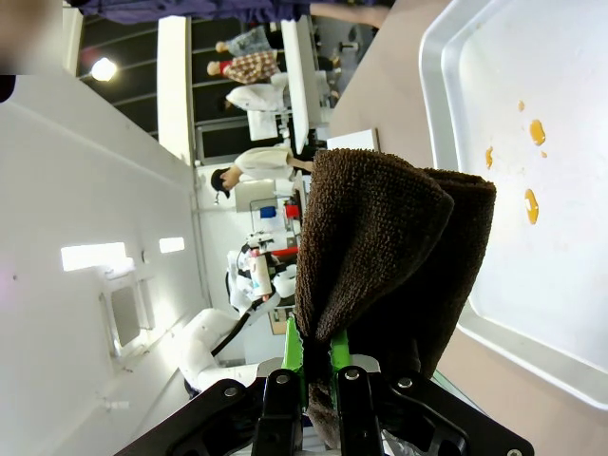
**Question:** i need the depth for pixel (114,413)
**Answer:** 2.13m

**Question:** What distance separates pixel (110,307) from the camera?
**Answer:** 2.52m

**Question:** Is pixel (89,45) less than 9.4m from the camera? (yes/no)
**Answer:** yes

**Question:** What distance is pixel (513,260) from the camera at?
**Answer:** 0.30m

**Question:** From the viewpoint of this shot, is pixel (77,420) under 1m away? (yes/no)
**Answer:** no

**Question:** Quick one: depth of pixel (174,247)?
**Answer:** 4.41m

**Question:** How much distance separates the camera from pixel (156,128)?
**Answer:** 4.90m

